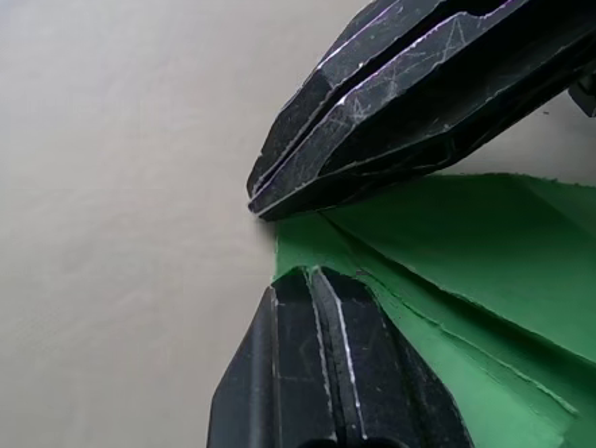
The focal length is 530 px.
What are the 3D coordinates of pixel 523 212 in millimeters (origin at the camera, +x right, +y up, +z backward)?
(45, 2, -108)

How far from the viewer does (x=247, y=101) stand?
0.129 metres

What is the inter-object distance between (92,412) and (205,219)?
4.3 cm

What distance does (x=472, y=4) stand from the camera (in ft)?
0.314

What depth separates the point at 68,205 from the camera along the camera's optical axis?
0.357 feet

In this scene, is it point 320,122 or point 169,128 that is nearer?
point 320,122

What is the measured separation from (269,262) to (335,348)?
0.132 feet

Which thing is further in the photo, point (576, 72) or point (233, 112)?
point (233, 112)

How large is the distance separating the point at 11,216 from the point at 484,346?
0.095 meters

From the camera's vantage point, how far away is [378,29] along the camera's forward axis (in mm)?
96

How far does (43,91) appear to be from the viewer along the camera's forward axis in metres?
0.125

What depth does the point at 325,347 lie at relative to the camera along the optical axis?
0.230 ft

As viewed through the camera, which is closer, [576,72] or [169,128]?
[576,72]

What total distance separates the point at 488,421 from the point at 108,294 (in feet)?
0.229

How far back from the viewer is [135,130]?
4.77 inches

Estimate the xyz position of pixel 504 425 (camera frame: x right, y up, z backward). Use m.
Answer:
(0.032, -0.031, -0.081)

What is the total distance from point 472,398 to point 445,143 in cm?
4.4

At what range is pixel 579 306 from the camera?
0.093m

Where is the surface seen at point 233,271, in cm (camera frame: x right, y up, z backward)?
(-1.3, -1.0, -10.6)

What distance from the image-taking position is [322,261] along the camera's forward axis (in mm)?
108
